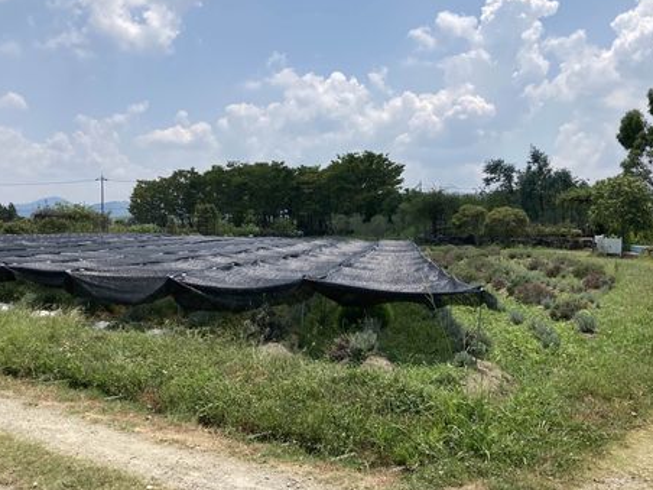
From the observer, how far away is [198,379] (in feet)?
20.9

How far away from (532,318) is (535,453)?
763 centimetres

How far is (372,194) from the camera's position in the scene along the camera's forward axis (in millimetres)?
54723

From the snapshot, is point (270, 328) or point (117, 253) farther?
point (117, 253)

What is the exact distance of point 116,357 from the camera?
724 centimetres

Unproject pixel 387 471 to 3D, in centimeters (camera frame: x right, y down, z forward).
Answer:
(51, 187, 472)

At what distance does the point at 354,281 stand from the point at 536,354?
3.25 m

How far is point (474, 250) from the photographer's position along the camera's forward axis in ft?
106

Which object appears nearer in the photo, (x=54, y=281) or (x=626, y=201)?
(x=54, y=281)

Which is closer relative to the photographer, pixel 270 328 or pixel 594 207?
pixel 270 328

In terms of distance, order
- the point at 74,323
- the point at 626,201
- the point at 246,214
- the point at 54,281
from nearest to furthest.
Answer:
1. the point at 74,323
2. the point at 54,281
3. the point at 626,201
4. the point at 246,214

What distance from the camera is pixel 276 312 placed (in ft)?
31.6

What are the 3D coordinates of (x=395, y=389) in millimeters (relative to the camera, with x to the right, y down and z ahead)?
(710, 1488, 5893)

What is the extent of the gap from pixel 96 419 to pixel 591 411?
5.12 m

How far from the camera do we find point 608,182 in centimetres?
3448

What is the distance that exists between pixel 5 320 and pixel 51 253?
8.16 m

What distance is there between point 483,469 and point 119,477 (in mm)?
2837

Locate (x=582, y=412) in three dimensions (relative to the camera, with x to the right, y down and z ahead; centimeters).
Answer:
(273, 178, 597)

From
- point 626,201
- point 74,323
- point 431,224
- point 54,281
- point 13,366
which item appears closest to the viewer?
point 13,366

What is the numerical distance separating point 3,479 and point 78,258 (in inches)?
452

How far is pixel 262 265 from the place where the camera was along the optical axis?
1403 cm

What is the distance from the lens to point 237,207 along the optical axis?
2426 inches

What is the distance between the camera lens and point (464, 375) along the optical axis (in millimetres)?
7060
